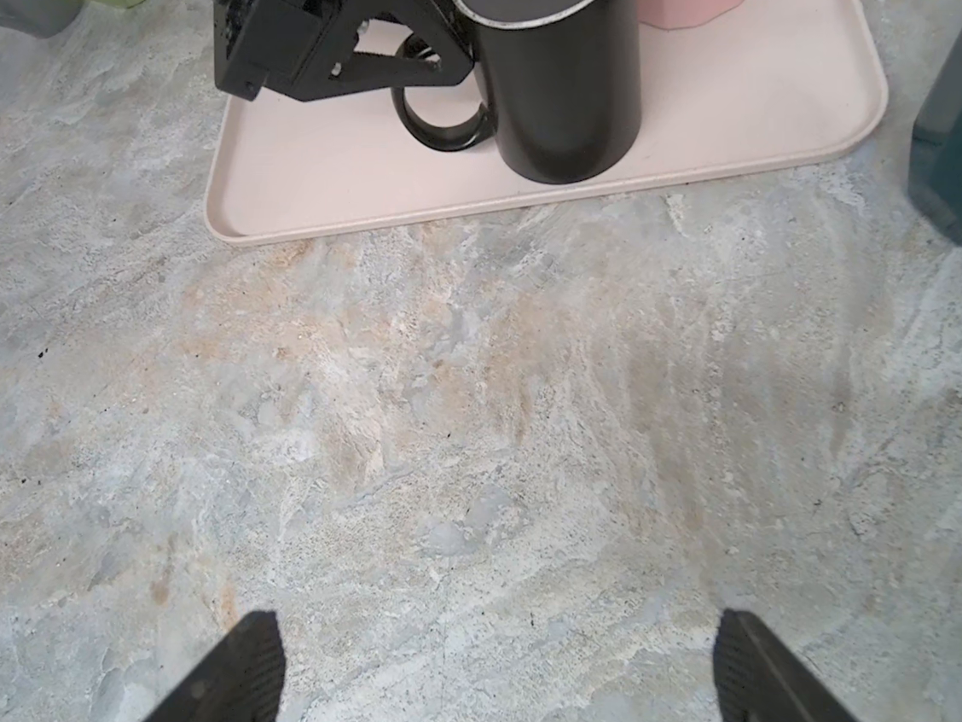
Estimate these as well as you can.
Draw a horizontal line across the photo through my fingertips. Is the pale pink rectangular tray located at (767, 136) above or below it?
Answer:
In the photo, the pale pink rectangular tray located at (767, 136) is above the fingertips.
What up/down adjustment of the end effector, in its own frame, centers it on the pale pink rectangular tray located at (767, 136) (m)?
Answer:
The up/down offset of the pale pink rectangular tray located at (767, 136) from the tool axis, in the gripper's frame, is 0.030 m up.
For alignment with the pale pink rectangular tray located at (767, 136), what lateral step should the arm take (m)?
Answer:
About 0.137 m to the right.
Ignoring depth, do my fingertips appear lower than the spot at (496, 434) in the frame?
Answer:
Yes.
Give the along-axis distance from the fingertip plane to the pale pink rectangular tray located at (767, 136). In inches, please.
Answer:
The pale pink rectangular tray located at (767, 136) is 9.4 in ahead.
